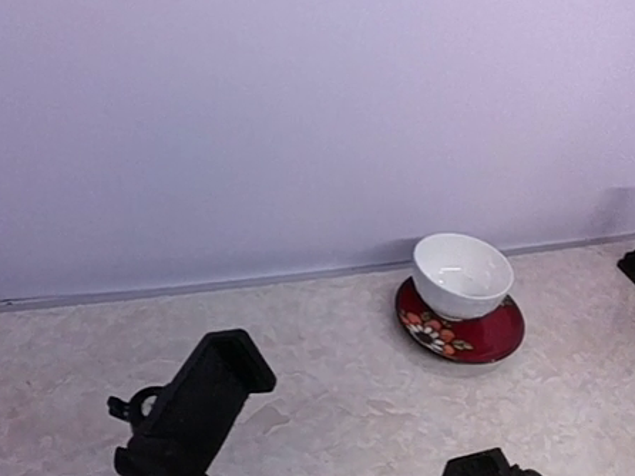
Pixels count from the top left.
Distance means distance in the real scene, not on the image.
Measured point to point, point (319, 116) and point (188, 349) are 290 mm apart.
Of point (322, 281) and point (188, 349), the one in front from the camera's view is point (188, 349).
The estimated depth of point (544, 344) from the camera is 560 mm.
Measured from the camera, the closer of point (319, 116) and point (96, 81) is point (96, 81).
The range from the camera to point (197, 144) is 523 mm.
